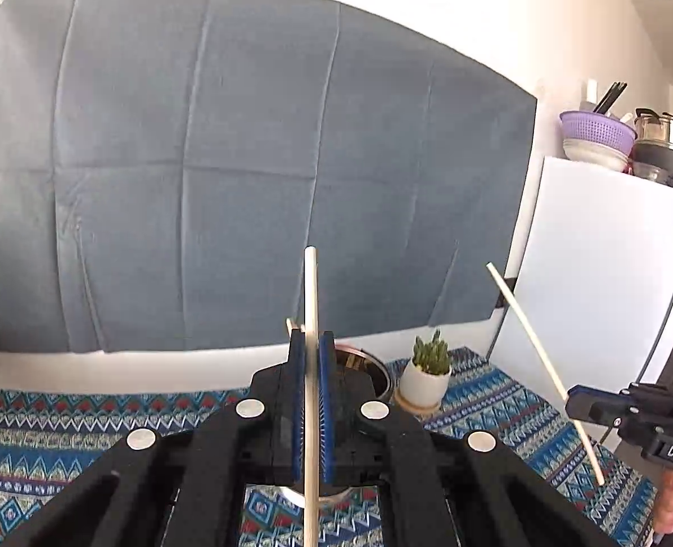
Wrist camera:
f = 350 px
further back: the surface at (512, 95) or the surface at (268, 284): The surface at (512, 95).
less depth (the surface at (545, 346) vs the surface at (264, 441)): The surface at (264, 441).
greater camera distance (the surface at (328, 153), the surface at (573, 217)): The surface at (573, 217).
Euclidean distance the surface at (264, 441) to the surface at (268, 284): 19.9 inches.
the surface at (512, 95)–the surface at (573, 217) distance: 13.6 inches.
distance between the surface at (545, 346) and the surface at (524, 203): 15.6 inches.
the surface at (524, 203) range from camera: 32.4 inches.
